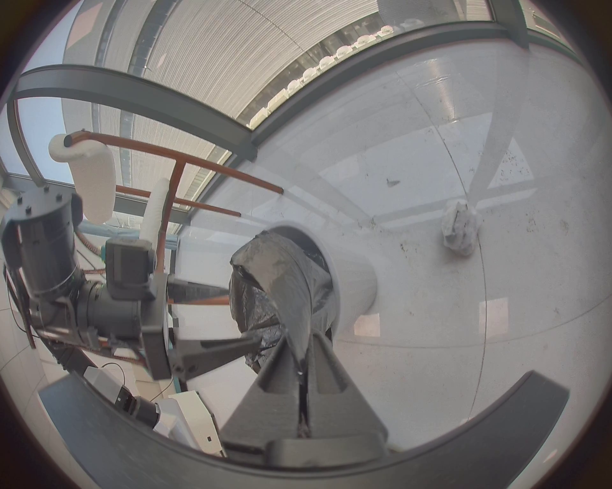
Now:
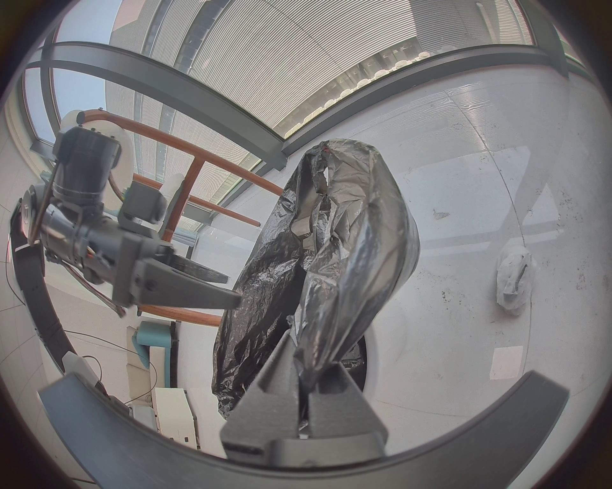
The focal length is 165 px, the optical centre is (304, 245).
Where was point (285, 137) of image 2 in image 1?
[252, 126]
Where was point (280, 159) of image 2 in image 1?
[250, 150]
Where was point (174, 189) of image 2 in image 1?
[163, 192]
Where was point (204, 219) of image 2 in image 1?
[183, 219]
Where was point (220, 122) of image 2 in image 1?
[189, 123]
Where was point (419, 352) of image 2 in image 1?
[390, 295]
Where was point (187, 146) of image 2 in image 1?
[167, 153]
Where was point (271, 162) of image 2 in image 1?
[242, 154]
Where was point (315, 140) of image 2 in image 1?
[283, 127]
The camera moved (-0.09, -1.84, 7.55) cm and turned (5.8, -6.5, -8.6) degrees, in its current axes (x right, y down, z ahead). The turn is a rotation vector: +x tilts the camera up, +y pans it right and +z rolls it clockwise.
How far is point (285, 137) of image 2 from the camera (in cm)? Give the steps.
Same point in image 1: (252, 126)
Lens distortion: too large to triangulate
Estimated depth: about 75.0 cm
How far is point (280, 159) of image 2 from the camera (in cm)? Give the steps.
Same point in image 1: (250, 150)
Lens distortion: too large to triangulate
Estimated depth: about 74.1 cm
